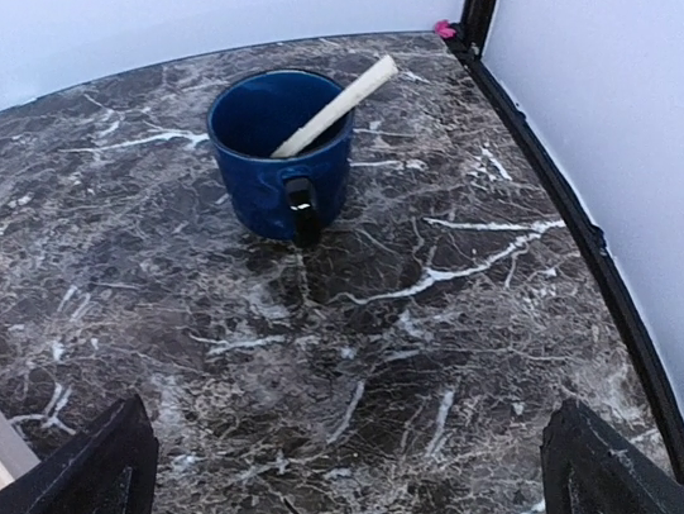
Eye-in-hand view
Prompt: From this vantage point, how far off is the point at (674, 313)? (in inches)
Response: 11.1 inches, roughly.

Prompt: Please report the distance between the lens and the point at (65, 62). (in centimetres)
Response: Estimated at 40.5 centimetres.

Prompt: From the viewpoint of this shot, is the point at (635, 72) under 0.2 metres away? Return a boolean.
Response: false

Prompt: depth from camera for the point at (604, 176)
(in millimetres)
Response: Estimated at 349 millimetres.

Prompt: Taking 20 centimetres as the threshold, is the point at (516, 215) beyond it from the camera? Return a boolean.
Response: true

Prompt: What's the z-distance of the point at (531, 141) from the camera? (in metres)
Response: Roughly 0.383 metres from the viewpoint.

